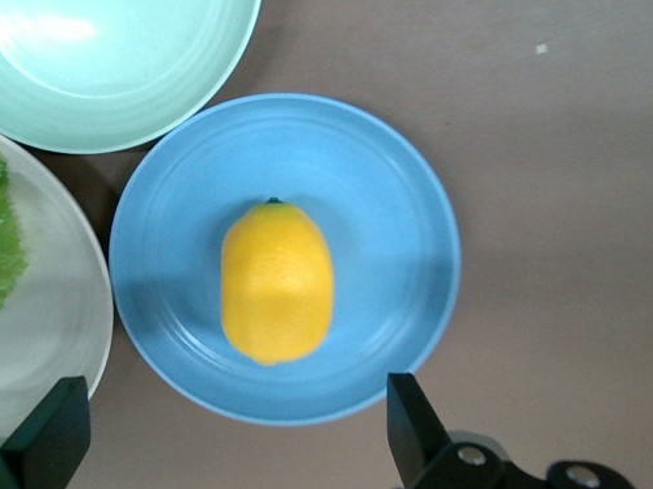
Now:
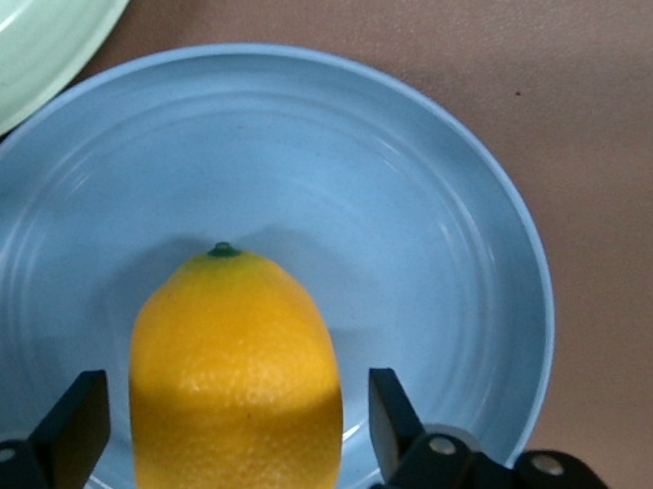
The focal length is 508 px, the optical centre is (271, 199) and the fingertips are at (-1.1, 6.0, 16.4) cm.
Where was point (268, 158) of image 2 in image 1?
[300, 155]
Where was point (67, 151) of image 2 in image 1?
[190, 145]
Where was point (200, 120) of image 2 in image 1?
[263, 132]
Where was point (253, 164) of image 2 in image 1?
[291, 157]
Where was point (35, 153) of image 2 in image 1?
[174, 147]
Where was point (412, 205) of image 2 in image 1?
[382, 187]
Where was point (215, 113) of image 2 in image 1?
[272, 128]
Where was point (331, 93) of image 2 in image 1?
[337, 120]
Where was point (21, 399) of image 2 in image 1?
[152, 289]
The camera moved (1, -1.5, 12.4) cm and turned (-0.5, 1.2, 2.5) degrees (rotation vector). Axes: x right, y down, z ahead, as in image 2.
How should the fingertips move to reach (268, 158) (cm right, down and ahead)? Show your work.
Match in image 1: (300, 155)
Lens distortion: small
Without the rotation = (300, 155) rotated by (0.5, -1.2, -2.5) degrees = (287, 150)
Shift in x = 287 - 268 = 19 px
Pixels from centre = 287 - 271 = 16 px
Depth = (focal length * move right - pixels from centre * move ahead) / shift = (508 * 1 - 16 * 12.4) / 19 = (508 - 198.4) / 19 = 309.6 / 19 = 16.3 cm
Right of the camera = (x - centre x) * depth / focal length = (268 - 271) * 16.3 / 508 = -0.1 cm
Down from the camera = (y - centre y) * depth / focal length = (158 - 199) * 16.3 / 508 = -1.3 cm
From the fingertips = (right, down, depth) - fingertips = (-0.1, -1.3, 16.3) - (-1.1, 6.0, 16.4) = (1.0, -7.3, -0.1) cm
If I closed now, would that point be between the fingertips? no
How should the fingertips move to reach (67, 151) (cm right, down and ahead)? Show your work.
Match in image 1: (190, 145)
Lens distortion: small
Without the rotation = (190, 145) rotated by (0.5, -1.2, -2.5) degrees = (177, 144)
Shift in x = 177 - 67 = 110 px
Pixels from centre = 177 - 271 = -94 px
Depth = (focal length * move right - pixels from centre * move ahead) / shift = (508 * 1 - (-94) * 12.4) / 110 = (508 - (-1165.6)) / 110 = 1673.6 / 110 = 15.2 cm
Right of the camera = (x - centre x) * depth / focal length = (67 - 271) * 15.2 / 508 = -6.1 cm
Down from the camera = (y - centre y) * depth / focal length = (151 - 199) * 15.2 / 508 = -1.4 cm
From the fingertips = (right, down, depth) - fingertips = (-6.1, -1.4, 15.2) - (-1.1, 6.0, 16.4) = (-5.0, -7.4, -1.2) cm
If I closed now, would that point be between the fingertips? no
